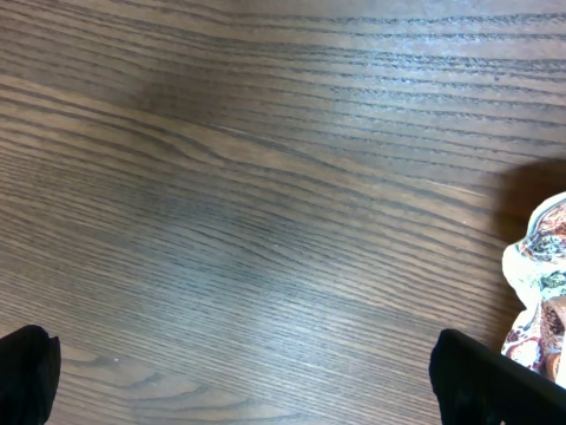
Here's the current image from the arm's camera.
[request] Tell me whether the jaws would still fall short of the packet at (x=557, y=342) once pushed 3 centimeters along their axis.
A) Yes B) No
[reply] A)
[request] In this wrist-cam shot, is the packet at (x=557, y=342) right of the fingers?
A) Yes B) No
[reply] A)
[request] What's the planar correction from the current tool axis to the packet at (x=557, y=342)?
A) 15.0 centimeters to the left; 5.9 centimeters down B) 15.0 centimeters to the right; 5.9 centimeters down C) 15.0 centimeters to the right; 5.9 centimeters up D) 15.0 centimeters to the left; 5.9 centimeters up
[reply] B)
